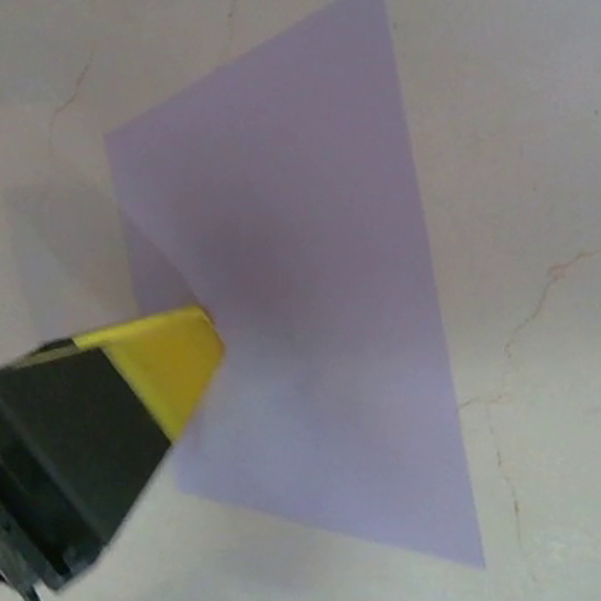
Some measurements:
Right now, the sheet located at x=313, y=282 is 17 centimeters from the gripper tips.
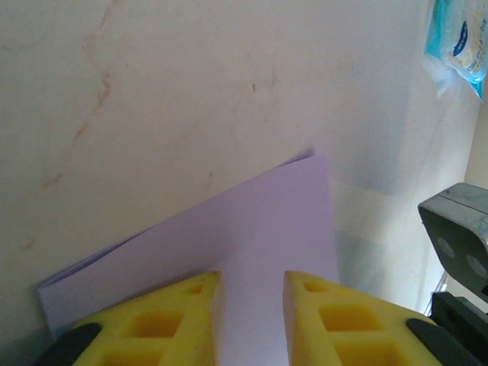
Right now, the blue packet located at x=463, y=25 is 25 centimeters from the gripper tips.
